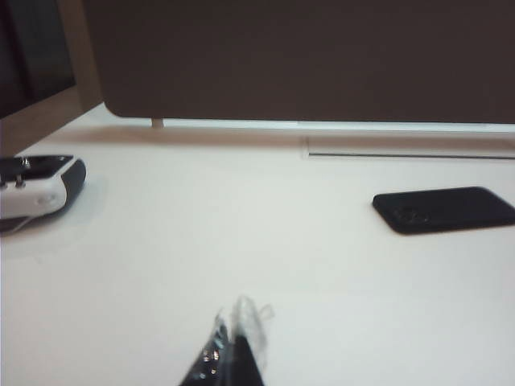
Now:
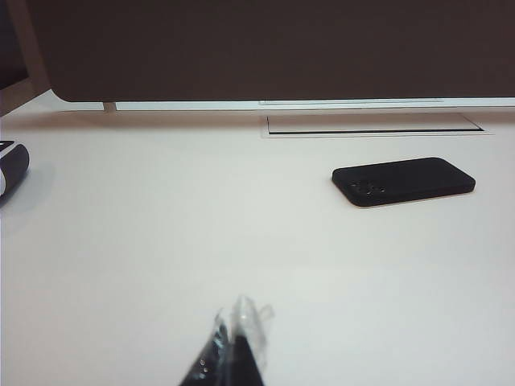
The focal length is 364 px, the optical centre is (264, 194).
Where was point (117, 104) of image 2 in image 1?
[165, 121]
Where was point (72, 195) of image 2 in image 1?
[125, 209]
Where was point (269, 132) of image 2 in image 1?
[310, 153]
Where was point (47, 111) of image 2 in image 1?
[100, 125]
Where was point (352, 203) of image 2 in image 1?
[392, 230]
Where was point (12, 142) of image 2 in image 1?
[71, 157]
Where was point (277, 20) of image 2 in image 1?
[321, 45]
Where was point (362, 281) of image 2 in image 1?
[404, 313]
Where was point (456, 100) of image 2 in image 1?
[502, 125]
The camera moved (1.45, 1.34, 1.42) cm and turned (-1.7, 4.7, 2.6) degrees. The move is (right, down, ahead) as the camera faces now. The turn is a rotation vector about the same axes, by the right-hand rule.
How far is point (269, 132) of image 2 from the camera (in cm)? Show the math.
In image 1: (310, 153)
Lens distortion: small
Corrected for the turn = (310, 153) rotated by (1.7, -4.7, -2.6) degrees = (278, 141)
Parallax in x = 278 − 269 = 9 px, too small to triangulate
Estimated depth ≈ 63.3 cm
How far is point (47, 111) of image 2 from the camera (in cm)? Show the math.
In image 1: (100, 125)
Lens distortion: small
Corrected for the turn = (100, 125) rotated by (1.7, -4.7, -2.6) degrees = (58, 119)
Parallax in x = 58 − 47 = 11 px
Pixels from centre = 58 − 264 = -206 px
Depth = (focal length × move right − pixels from centre × move ahead) ÷ parallax = (364 × 1.45 − (-206) × 1.42) ÷ 11 = (527.8 − (-292.52)) ÷ 11 = 820.32 ÷ 11 = 74.6 cm
